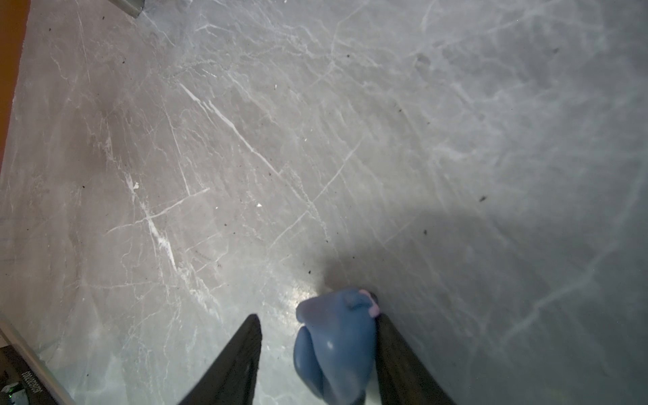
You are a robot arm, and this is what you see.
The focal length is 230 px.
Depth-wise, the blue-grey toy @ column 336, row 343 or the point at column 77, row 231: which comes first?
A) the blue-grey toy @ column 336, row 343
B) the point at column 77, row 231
A)
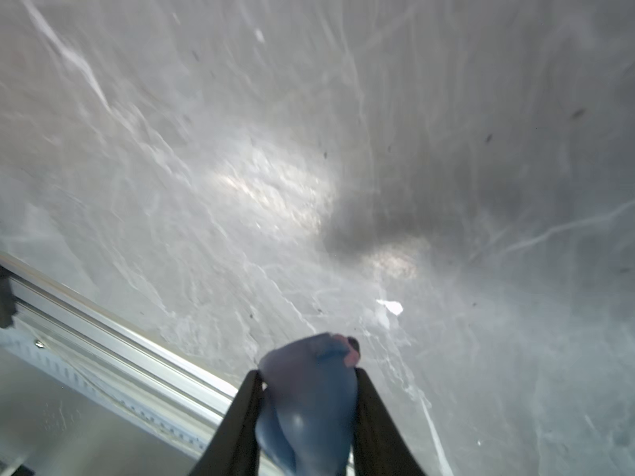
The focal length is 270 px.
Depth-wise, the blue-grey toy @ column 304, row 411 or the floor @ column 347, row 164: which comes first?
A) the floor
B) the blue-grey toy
B)
